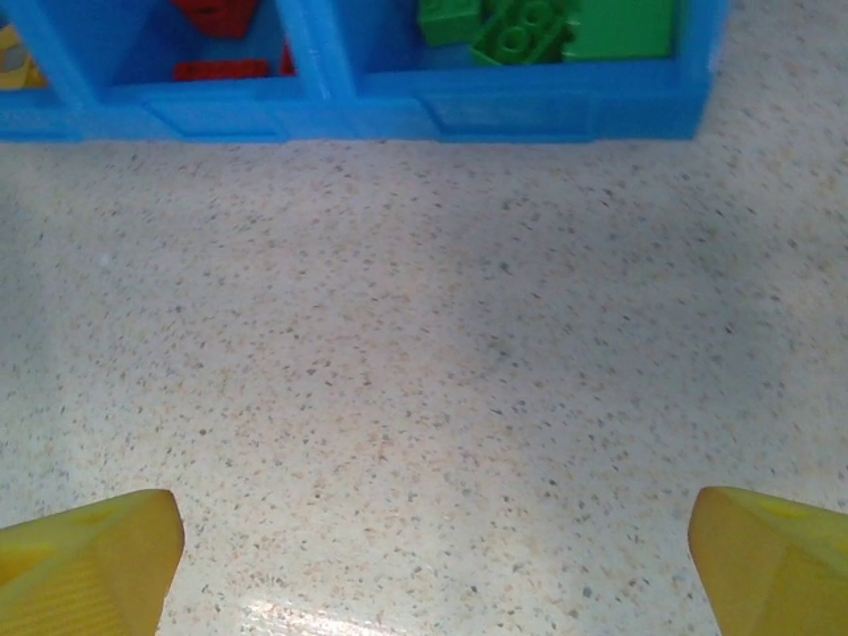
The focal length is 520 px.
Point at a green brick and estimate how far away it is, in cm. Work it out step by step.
Position in the image: (445, 20)
Opposite edges: (419, 23), (481, 23)
Size in pixels = 481 - 419 = 62 px
Real size ≈ 3.2 cm
Depth = focal length * real size / size in pixels = 520 * 3.2 / 62 = 26.8 cm
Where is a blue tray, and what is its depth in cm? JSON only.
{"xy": [369, 82], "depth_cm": 22.2}
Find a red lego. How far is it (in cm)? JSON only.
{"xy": [231, 69], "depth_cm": 29.3}
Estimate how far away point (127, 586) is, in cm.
7.8
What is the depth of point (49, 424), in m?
0.310
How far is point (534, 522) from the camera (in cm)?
21.9
